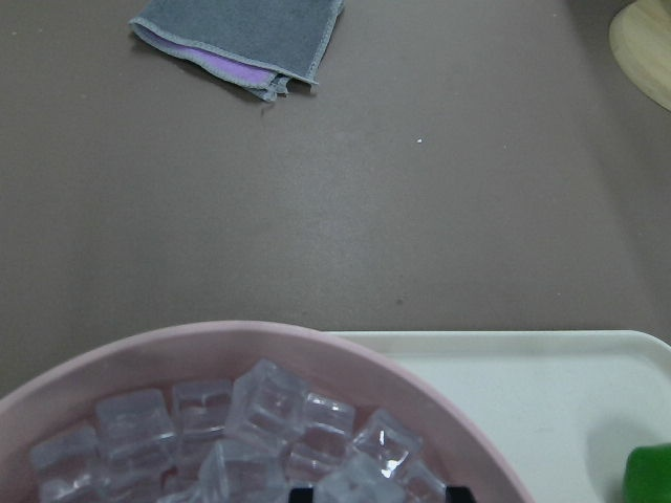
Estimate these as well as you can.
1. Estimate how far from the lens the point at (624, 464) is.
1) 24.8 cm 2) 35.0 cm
1)
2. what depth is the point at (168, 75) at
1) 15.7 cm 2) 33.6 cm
2)
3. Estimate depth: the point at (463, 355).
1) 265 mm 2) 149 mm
1)
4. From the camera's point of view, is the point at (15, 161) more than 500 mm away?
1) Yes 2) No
2)
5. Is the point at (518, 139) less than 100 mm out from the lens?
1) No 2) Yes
1)
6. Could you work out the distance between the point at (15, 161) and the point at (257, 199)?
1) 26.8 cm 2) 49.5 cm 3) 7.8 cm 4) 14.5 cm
4)
